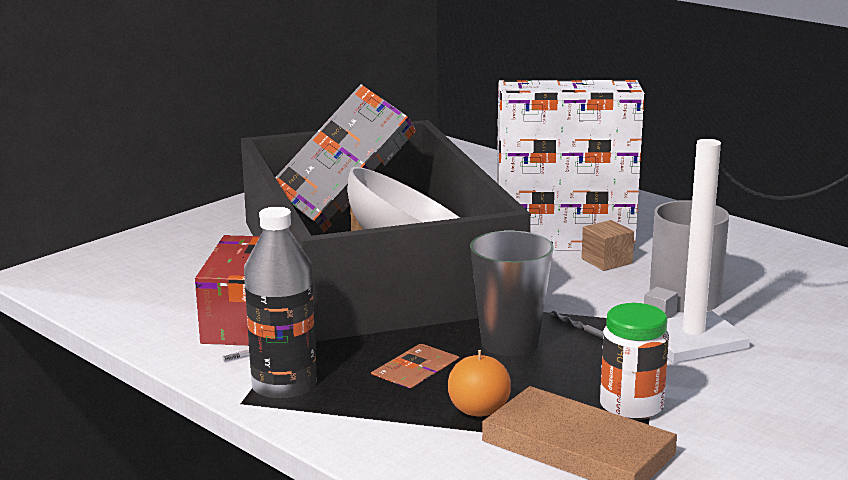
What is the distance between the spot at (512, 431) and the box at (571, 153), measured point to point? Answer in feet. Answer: 1.7 feet.
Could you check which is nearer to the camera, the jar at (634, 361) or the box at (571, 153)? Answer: The jar.
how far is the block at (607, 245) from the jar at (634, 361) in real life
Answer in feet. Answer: 1.2 feet.
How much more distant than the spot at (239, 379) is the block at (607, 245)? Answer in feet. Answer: 0.8 feet.
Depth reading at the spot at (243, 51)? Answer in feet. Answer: 5.9 feet.
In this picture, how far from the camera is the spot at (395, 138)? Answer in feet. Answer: 5.3 feet.
